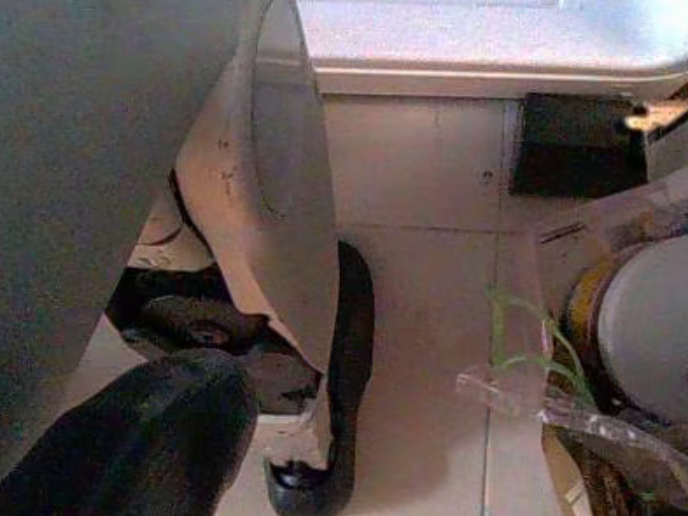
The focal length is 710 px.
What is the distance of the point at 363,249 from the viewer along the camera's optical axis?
566 mm

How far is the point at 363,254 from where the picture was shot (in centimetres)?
56.6

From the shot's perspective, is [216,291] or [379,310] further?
[379,310]

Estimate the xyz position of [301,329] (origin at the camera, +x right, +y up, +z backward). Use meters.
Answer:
(-0.015, -0.027, -0.263)

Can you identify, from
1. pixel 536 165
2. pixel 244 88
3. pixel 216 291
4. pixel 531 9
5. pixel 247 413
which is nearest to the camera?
pixel 247 413

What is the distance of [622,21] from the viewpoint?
385mm

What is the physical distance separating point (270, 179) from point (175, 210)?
0.03 m

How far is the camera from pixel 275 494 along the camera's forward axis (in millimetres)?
518

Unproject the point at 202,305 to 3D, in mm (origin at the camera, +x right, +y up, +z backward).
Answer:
(-49, -17, -257)

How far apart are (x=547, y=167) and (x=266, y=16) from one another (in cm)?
37.5

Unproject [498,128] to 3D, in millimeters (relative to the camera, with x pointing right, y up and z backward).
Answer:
(118, 99, -536)

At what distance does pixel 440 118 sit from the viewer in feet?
1.79

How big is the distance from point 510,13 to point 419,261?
215mm

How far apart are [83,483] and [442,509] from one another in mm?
504

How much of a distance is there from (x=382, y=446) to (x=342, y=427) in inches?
1.53

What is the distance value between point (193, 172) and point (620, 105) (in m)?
0.38

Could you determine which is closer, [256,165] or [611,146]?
[256,165]

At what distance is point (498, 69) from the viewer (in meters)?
0.48

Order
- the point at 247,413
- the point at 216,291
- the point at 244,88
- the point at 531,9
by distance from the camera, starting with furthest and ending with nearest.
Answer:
the point at 531,9, the point at 216,291, the point at 244,88, the point at 247,413

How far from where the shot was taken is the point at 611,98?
0.49 metres

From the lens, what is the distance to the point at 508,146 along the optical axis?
0.54m

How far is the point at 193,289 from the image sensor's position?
0.25 m

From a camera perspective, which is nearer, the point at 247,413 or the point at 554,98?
the point at 247,413
